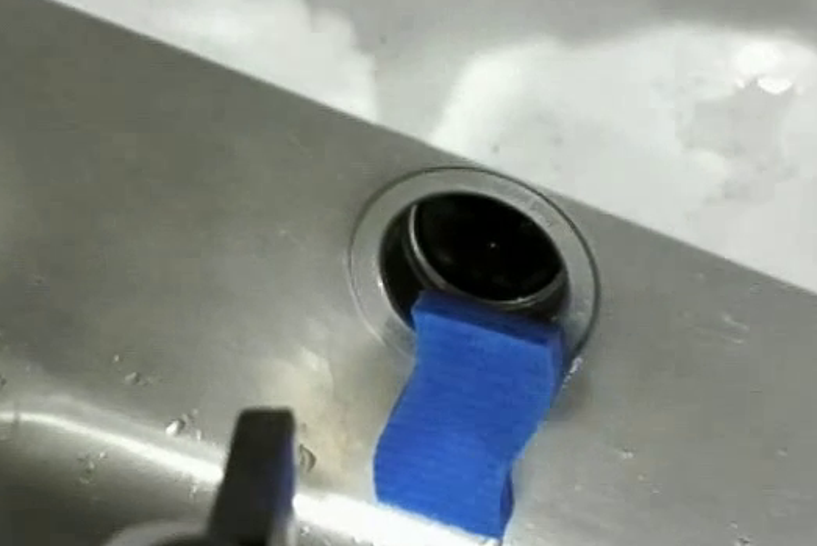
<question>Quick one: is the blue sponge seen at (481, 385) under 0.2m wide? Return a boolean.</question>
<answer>True</answer>
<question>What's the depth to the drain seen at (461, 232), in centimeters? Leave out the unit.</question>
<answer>50.8</answer>
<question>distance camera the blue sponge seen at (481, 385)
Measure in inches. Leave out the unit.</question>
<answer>21.0</answer>
